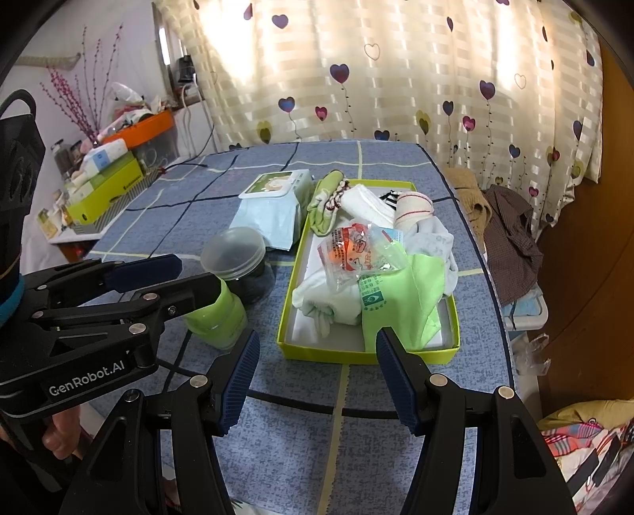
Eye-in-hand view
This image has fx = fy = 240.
[INFO] small green container (x, y): (218, 317)
[INFO] distance from camera to the spot at pixel (171, 370): 207 mm
[INFO] lime-green tray (x, y): (325, 351)
[INFO] green cloth position in the image: (396, 301)
[INFO] green glove position in the image: (325, 202)
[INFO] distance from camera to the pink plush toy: no pink plush toy visible
